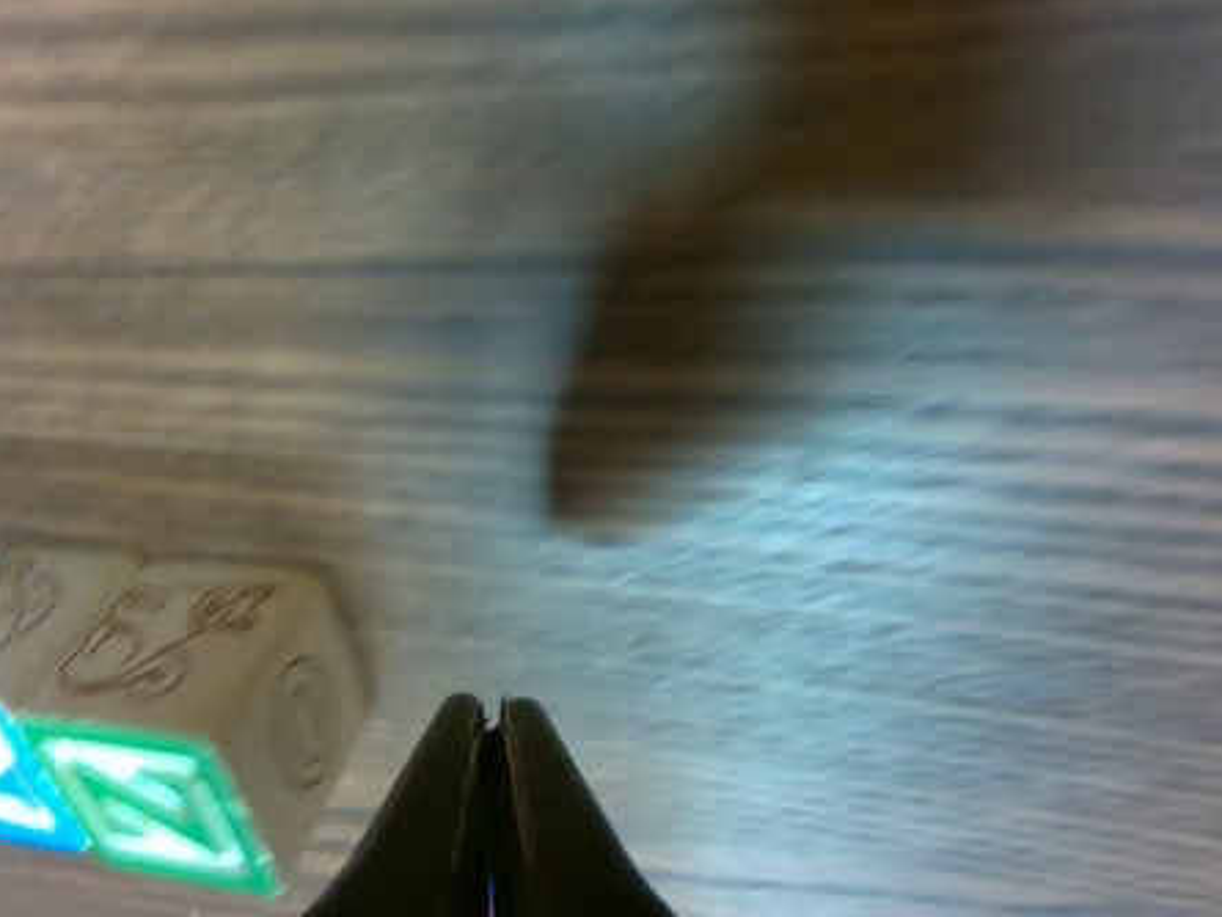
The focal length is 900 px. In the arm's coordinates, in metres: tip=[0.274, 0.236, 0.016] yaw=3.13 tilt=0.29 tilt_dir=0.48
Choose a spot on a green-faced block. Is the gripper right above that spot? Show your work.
Green-faced block: pixel (155, 802)
Going straight down, the gripper lands at: (534, 596)
Error right in the image ≈ -0.040 m
Error up in the image ≈ -0.017 m
Image right, in the arm's axes = (cos(yaw), sin(yaw)) = (cos(3.13), sin(3.13)) = (-1.000, 0.012)
Image up, in the arm's axes = (-sin(yaw), cos(yaw)) = (-0.012, -1.000)
Move = error right × image right + error up × image up = -0.040 × (-1.000, 0.012) + (-0.017) × (-0.012, -1.000) = (0.040, 0.017) m
Goal = tip + move = (0.274, 0.236) + (0.040, 0.017) = (0.314, 0.253) m
Length of the move = √(0.040² + 0.017²) = 0.043 m
Lined up (within 0.02 m)? 0.043 ≥ 0.02, so no
